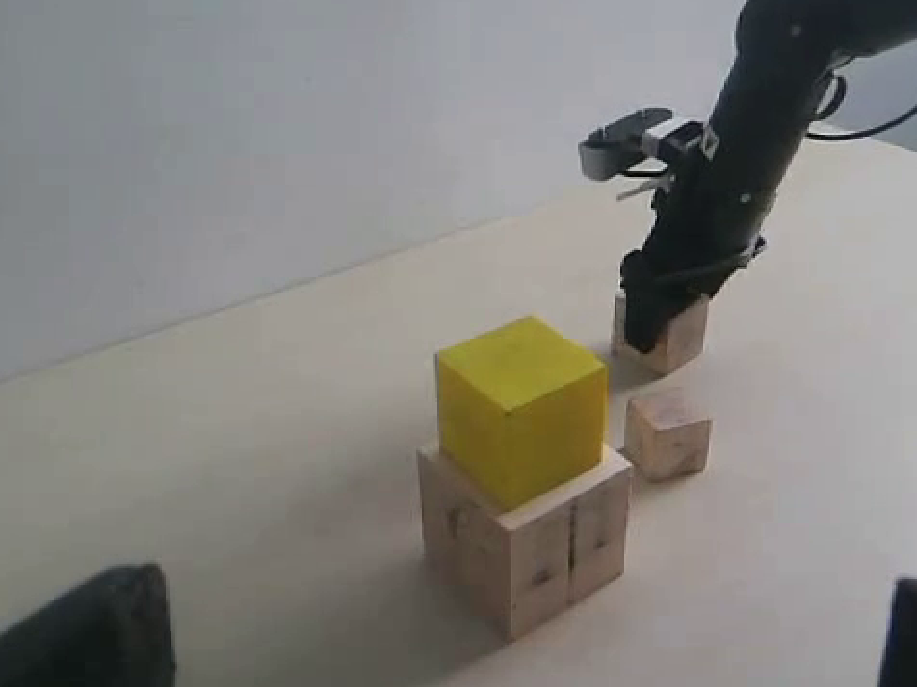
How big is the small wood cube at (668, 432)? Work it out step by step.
True size ≈ 5.5 cm
Opposite edges: (668, 389), (668, 478)
Apparent size = 478 - 389 = 89 px
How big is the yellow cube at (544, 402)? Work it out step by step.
True size ≈ 8.9 cm
Opposite edges: (442, 443), (605, 378)
Apparent size = √((605 - 442)² + (443 - 378)²) = 175 px
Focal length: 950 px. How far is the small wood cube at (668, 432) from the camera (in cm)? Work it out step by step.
Depth = focal length · true size / apparent size = 950 · 5.5 / 89 = 58.7 cm
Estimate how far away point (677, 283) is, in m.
0.638
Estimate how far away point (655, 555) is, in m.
0.535
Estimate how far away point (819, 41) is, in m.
0.514
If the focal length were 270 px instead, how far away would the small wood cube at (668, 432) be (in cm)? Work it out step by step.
Depth = focal length · true size / apparent size = 270 · 5.5 / 89 = 16.7 cm
